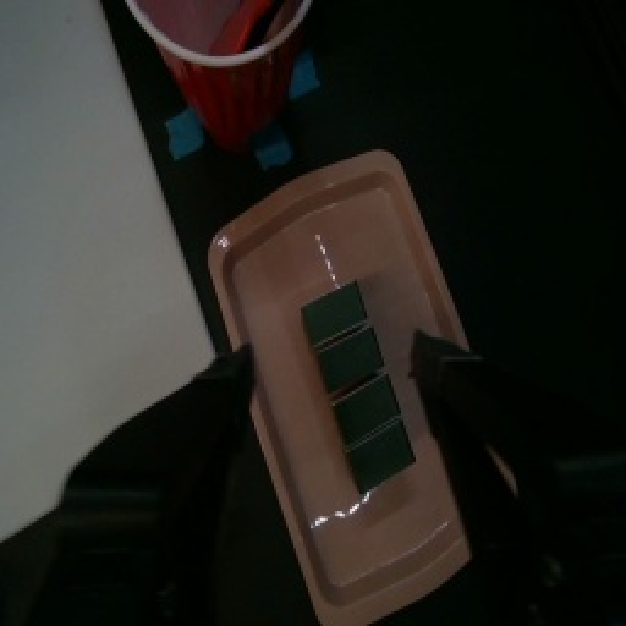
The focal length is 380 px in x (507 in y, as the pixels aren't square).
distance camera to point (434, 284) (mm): 279
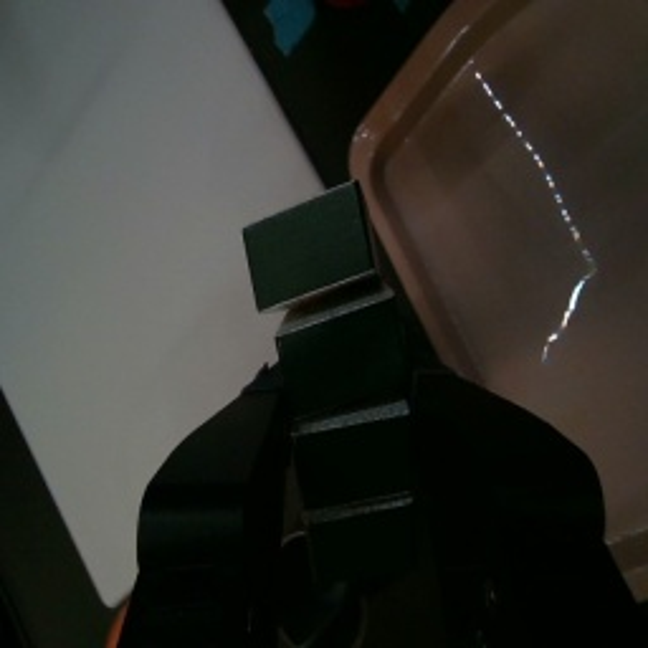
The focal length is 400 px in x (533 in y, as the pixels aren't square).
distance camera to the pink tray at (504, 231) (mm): 198
